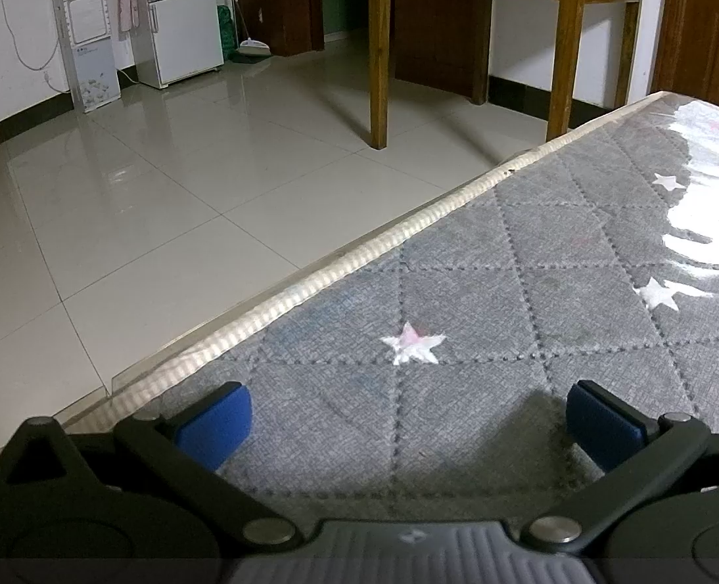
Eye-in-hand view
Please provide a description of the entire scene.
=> A gripper with two dark jaws and blue pads is positioned above a grey quilted surface decorated with white star shapes and trimmed with a pale edge. Beyond it lies a glossy tiled floor, with wooden furniture legs standing on it. A white appliance resembling a small refrigerator and some green items are visible near the far wall.
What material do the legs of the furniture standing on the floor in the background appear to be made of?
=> The legs appear to be made of wood.
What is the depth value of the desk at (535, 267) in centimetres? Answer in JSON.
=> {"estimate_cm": 19.9}
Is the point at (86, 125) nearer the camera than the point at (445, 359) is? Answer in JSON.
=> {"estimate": false}
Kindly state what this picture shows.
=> The picture shows an indoor room viewed from behind a gripper held over a quilted, star-patterned surface, with a tiled floor and furniture beyond.
